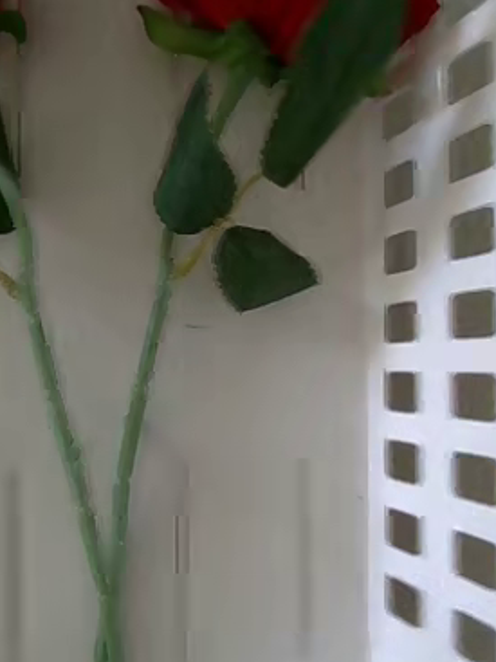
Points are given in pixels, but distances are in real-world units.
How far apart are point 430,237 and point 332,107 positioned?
6.0cm

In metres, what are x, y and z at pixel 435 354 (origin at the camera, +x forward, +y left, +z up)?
(0.241, -0.061, -0.008)

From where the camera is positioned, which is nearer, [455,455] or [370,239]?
[455,455]

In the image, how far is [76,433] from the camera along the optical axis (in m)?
0.25

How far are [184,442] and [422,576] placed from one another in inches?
3.70

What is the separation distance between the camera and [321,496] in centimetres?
27.3

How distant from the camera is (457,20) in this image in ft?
0.75

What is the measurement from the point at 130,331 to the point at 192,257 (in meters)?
0.04

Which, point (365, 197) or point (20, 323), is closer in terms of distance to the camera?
point (20, 323)

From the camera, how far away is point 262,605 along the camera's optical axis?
265mm

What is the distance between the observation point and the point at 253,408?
0.27 m

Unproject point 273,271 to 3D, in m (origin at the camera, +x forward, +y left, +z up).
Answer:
(0.247, -0.008, 0.020)

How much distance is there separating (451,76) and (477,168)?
1.30 inches

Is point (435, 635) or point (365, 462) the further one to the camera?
point (365, 462)

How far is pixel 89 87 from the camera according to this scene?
25.3 cm

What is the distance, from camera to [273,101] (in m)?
0.27

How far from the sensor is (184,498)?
10.17 inches

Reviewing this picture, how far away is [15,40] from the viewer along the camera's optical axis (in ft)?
0.78

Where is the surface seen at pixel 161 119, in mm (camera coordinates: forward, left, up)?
(261, 32, 78)

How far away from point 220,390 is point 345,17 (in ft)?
0.43

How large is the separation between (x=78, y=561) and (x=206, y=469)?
0.06m
